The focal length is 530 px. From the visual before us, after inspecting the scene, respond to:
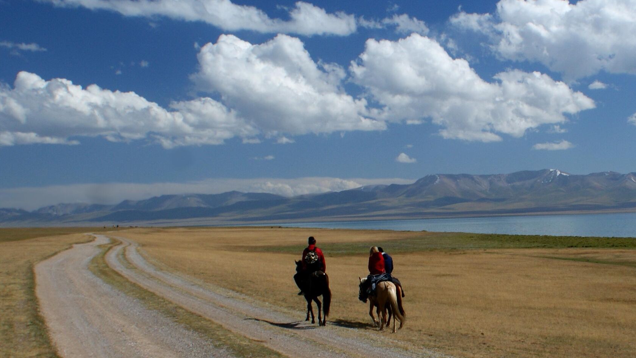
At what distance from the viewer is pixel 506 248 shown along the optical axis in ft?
217

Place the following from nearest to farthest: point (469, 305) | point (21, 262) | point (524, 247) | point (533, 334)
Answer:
point (533, 334) → point (469, 305) → point (21, 262) → point (524, 247)

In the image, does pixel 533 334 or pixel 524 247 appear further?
pixel 524 247

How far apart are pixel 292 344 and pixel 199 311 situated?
5.54m

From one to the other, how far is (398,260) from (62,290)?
34307 mm

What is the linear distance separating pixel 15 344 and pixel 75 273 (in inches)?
697

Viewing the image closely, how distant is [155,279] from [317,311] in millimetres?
12185

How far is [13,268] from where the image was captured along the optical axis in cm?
3223

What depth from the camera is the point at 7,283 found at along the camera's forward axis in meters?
24.8

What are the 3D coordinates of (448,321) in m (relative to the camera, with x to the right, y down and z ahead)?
(4.43, 4.83, 17.99)

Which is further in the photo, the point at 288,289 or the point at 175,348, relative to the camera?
the point at 288,289

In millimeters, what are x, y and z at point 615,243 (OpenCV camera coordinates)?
(40100, 8633, 70714)

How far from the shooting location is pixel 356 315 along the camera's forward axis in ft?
61.8

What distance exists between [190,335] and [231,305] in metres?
5.40

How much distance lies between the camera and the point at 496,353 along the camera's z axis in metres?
13.0

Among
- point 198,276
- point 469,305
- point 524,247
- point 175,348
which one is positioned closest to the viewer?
point 175,348

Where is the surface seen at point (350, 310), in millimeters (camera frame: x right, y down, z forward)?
(1208, 4913, 19865)

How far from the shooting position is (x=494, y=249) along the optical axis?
65.6 meters

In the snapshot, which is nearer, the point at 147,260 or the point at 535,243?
the point at 147,260

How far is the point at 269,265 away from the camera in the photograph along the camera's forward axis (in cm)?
4223

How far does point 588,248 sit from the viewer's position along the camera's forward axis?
62.0 metres

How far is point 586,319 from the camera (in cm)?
1955

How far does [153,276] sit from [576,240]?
67.5 m
